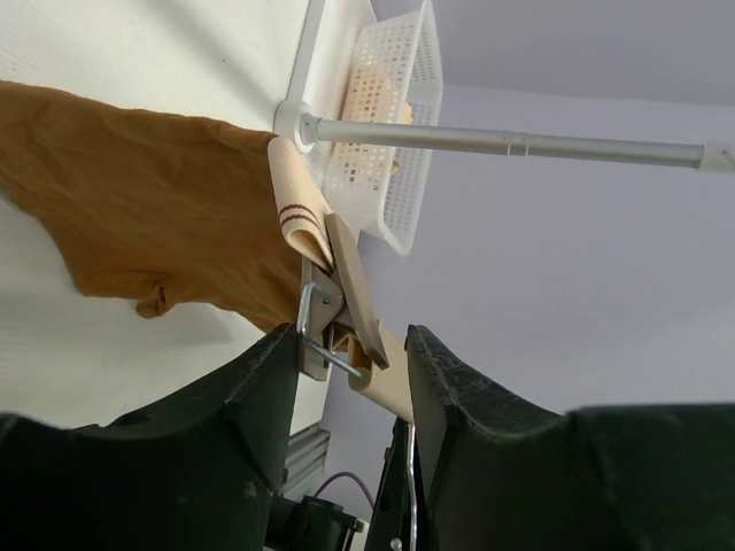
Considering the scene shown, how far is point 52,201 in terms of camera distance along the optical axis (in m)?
0.238

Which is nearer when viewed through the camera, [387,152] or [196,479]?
[196,479]

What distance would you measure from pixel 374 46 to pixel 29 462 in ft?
2.351

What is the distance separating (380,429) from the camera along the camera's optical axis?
0.869 meters

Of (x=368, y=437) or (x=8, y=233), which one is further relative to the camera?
(x=368, y=437)

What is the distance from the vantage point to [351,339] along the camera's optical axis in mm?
158

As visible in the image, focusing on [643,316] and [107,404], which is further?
[643,316]

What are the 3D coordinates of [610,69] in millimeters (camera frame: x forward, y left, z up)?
(746, -402, 356)

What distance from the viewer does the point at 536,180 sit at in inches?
33.08

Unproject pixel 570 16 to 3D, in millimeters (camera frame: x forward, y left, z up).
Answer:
(650, -292, 388)

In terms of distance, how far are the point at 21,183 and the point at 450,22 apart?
0.690 meters

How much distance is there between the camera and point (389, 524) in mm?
260

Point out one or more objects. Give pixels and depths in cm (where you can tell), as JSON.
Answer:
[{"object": "metal spring clip", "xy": [331, 321], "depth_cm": 15.3}, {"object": "rust-brown soft fabric underwear", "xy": [149, 218]}]

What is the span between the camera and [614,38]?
0.672 m

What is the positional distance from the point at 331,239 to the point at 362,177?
489mm

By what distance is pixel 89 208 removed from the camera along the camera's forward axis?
0.232 meters

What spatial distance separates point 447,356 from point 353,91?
2.066 ft

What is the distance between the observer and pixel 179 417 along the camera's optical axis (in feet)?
0.242
